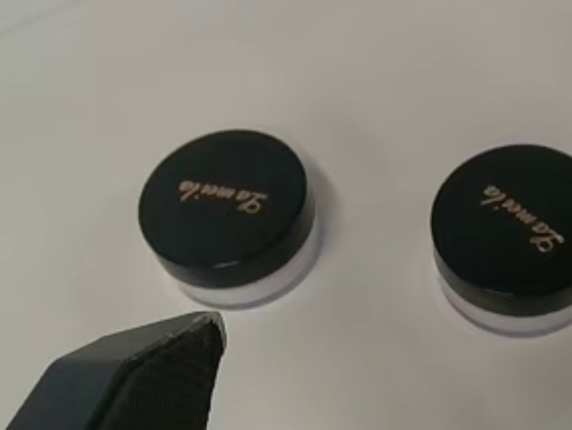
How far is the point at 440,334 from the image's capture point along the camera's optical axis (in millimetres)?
228

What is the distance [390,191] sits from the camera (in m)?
0.261

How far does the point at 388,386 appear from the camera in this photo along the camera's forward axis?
0.727 ft

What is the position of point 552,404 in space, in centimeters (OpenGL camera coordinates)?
(7.3, -5.2, -20.6)

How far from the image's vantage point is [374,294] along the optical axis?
0.790 ft

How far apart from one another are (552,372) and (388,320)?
51 millimetres

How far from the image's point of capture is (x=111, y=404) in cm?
7.1

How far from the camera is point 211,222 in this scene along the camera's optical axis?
0.792 ft

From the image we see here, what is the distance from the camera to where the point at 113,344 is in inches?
3.45

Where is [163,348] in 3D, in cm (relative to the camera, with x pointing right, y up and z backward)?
(-1.2, -1.4, -8.5)

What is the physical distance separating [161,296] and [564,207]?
0.128 metres

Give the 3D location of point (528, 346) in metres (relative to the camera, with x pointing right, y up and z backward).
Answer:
(0.070, -0.038, -0.219)

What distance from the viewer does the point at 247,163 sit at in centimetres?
25.1

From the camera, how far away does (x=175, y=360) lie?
0.087 meters
